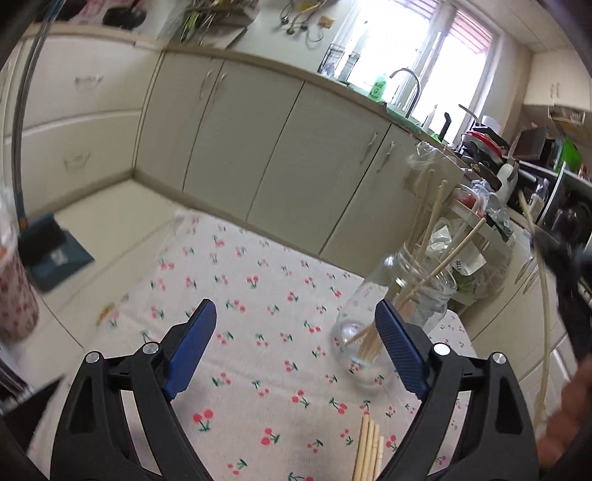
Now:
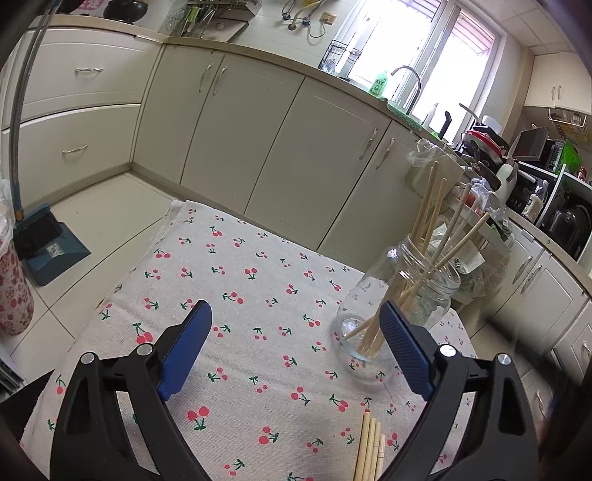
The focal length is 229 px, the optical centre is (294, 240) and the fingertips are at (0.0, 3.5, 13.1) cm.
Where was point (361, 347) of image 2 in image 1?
[361, 352]
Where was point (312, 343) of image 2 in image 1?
[312, 349]
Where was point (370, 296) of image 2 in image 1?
[370, 302]
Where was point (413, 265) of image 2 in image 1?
[409, 273]
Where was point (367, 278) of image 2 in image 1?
[367, 284]
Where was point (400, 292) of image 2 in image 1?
[396, 297]
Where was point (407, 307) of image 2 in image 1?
[407, 313]
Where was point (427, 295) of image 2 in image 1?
[425, 301]
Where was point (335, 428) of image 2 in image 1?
[335, 430]
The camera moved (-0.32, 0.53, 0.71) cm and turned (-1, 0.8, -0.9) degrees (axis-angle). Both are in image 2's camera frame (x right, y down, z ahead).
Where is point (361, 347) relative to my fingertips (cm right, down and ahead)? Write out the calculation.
In image 1: (361, 352)
Lens distortion: too large to triangulate
Depth by eye ≈ 19.5 cm
Right of the camera ≈ 6.5 cm
Down from the camera ≈ 10.2 cm
Offset = (right, down, depth) − fingertips = (6.5, 10.2, 19.5) − (0.0, 3.5, 13.1) = (6.5, 6.7, 6.4) cm
Between the fingers? no
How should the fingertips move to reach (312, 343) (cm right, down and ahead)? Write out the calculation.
In image 1: (312, 349)
Lens distortion: small
Without the rotation = (312, 349) rotated by (1, -0.8, 0.9) degrees = (307, 344)
Shift in x = 307 − 312 = -5 px, too small to triangulate
Depth by eye ≈ 19.5 cm
Right of the camera ≈ 1.6 cm
Down from the camera ≈ 9.5 cm
Offset = (right, down, depth) − fingertips = (1.6, 9.5, 19.5) − (0.0, 3.5, 13.1) = (1.6, 6.0, 6.4) cm
Between the fingers? no
